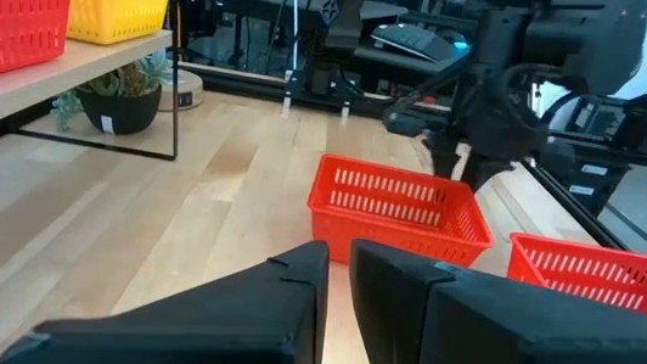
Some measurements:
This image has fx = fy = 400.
Query: Which is the more faraway one, pixel (534, 185) or pixel (558, 279)?
Result: pixel (534, 185)
Query: Estimate depth: pixel (592, 278).
Result: 355 millimetres
Query: Depth estimate for pixel (429, 60), please.
Result: 1098 millimetres
Query: So how far away from us is pixel (247, 154) in this picture?
Result: 540 millimetres
